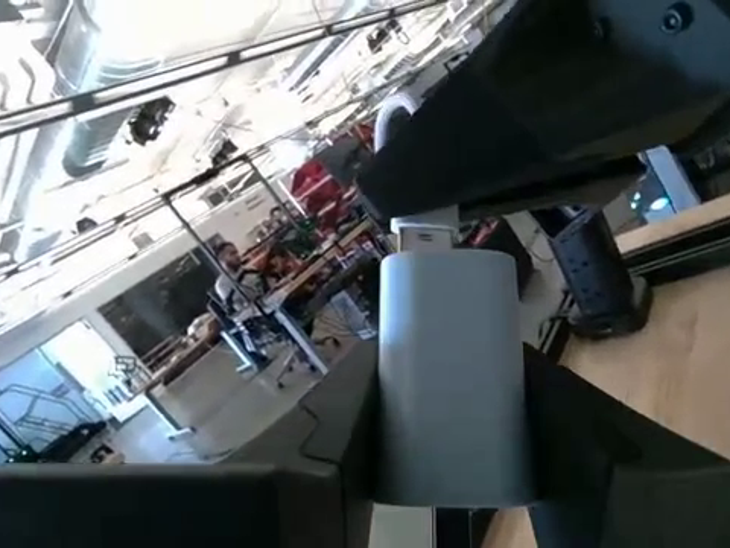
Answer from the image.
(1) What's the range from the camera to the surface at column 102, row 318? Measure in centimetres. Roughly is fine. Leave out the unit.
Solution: 460
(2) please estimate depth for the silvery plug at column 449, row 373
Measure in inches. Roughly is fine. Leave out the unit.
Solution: 3
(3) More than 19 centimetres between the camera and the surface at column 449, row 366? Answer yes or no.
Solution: No.
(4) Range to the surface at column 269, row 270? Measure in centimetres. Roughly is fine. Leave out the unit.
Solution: 382
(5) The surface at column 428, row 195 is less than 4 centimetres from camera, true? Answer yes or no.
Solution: No.
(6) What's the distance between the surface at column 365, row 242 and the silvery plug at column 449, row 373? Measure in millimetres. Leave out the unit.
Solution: 3911
